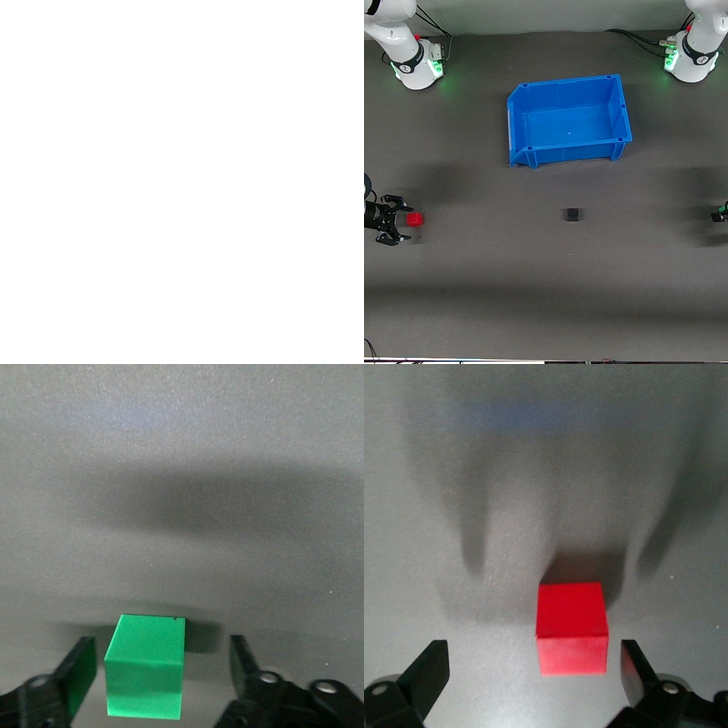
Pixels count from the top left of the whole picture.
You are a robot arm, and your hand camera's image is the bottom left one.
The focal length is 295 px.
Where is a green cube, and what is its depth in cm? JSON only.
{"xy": [145, 676], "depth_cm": 12.6}
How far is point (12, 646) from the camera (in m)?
0.164
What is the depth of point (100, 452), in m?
0.126
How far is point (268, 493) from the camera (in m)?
0.130
